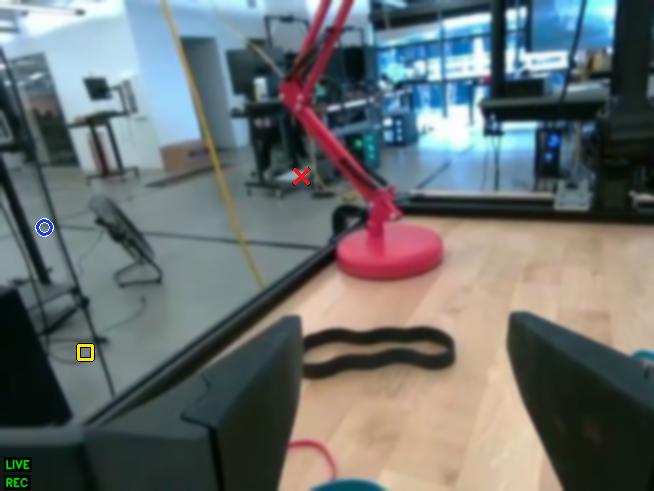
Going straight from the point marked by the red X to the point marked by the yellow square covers 3.1 m.
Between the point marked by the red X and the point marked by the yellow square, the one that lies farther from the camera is the point marked by the red X.
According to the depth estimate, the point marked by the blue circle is 3.7 m from the camera.
